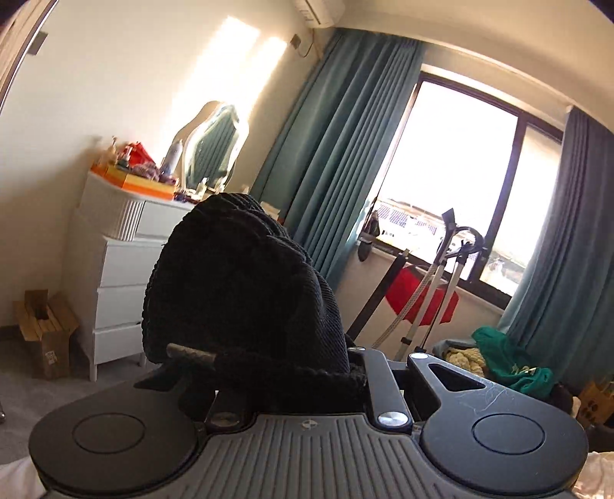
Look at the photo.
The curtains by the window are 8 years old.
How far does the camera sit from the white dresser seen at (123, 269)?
0.86 metres
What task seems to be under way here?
Picking up or handling a dark cloth item
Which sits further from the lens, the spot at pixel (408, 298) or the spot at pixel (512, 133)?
the spot at pixel (512, 133)
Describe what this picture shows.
A gripper holds a bunched-up dark cloth in a sunlit room with a white dresser, a mirror, blue-green curtains and a large window.
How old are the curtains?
8 years old
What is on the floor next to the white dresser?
An open cardboard box is on the floor next to the dresser.
